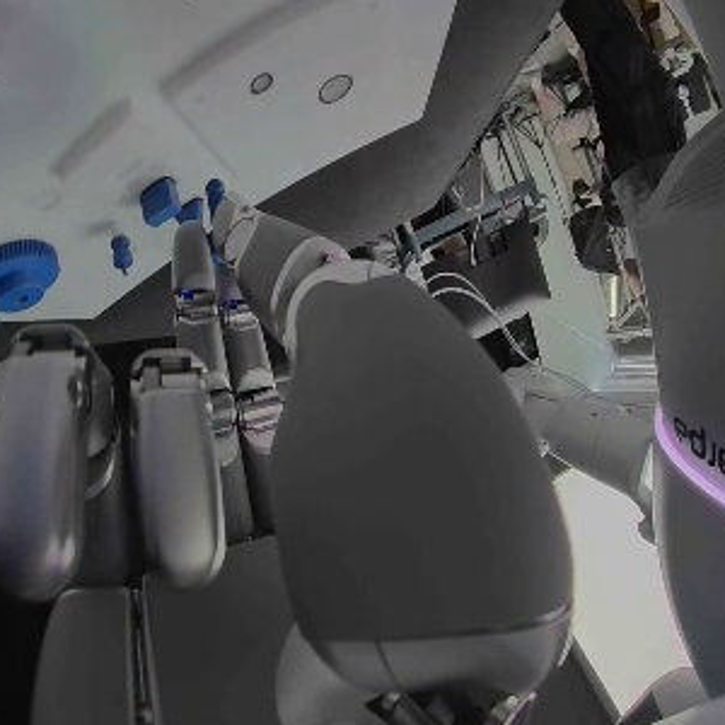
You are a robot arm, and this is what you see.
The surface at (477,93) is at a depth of 26.9 centimeters.
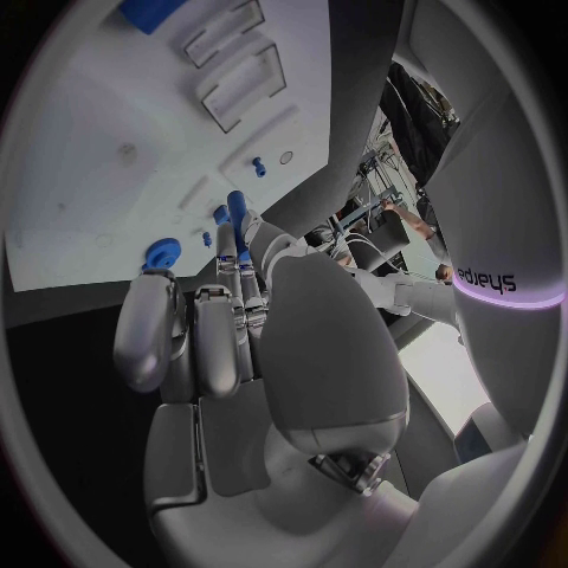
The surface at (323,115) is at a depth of 17.2 centimeters.
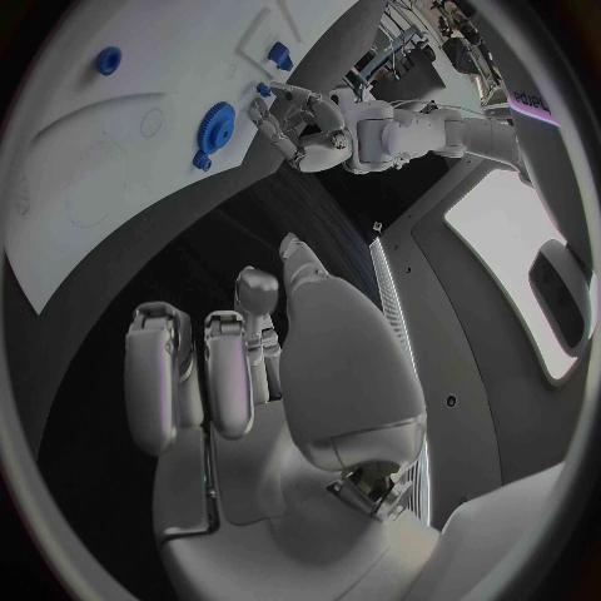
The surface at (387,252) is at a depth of 257.0 centimeters.
